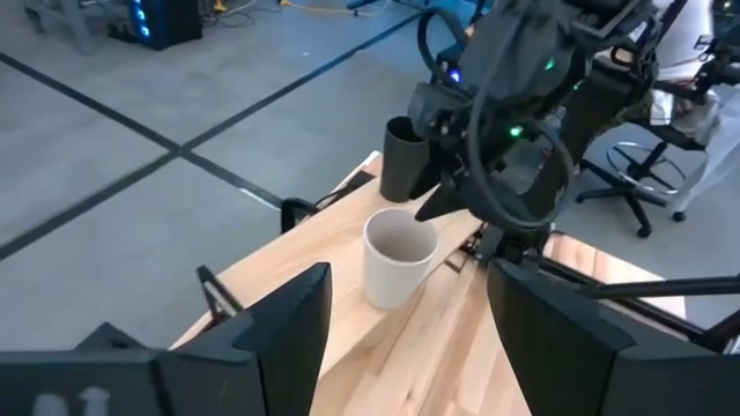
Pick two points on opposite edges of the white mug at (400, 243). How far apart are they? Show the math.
Physical span: about 12.4 cm
Opposite edges: (400, 209), (400, 305)
Span in the image = 305 - 209 = 96 px
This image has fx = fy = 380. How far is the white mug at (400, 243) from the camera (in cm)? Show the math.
Distance from the camera = focal length * physical span / span in the image = 380 * 12.4 / 96 = 49.1 cm
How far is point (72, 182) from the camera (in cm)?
190.3
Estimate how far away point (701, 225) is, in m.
2.266
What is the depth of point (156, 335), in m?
1.414
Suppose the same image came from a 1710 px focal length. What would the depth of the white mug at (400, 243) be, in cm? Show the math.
Distance from the camera = focal length * physical span / span in the image = 1710 * 12.4 / 96 = 220.9 cm
